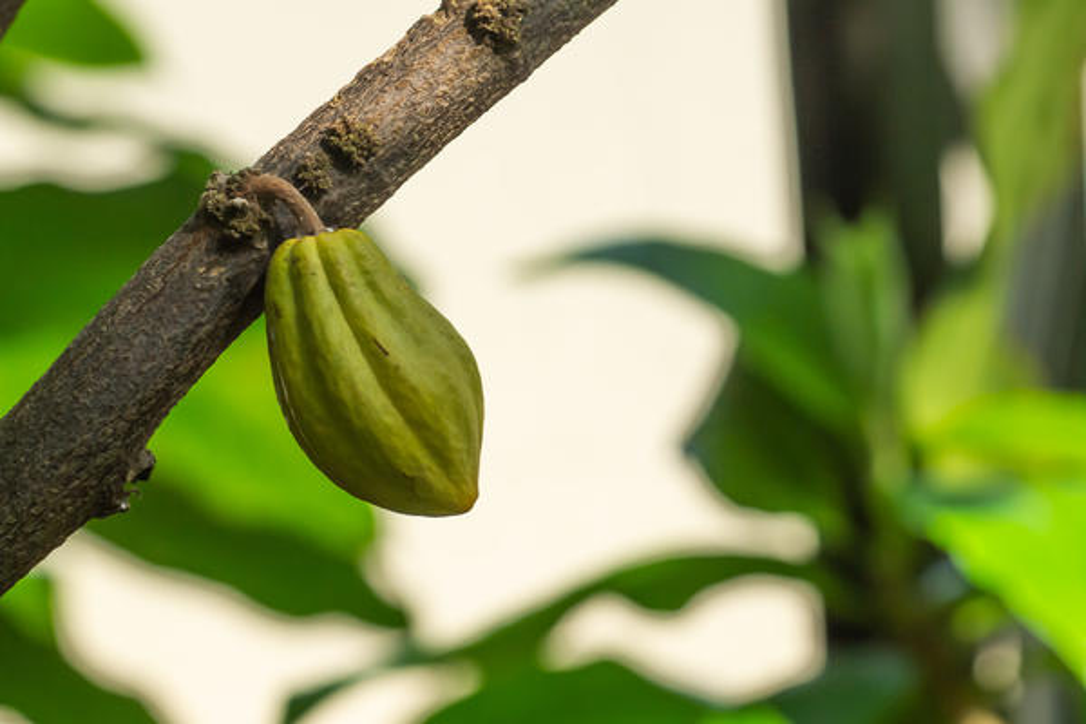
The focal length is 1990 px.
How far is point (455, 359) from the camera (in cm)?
87.5
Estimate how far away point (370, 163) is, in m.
0.888
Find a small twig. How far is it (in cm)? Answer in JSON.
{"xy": [286, 200], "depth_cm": 87.3}
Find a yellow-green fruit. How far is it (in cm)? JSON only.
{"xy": [373, 375], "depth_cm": 86.6}
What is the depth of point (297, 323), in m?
0.864
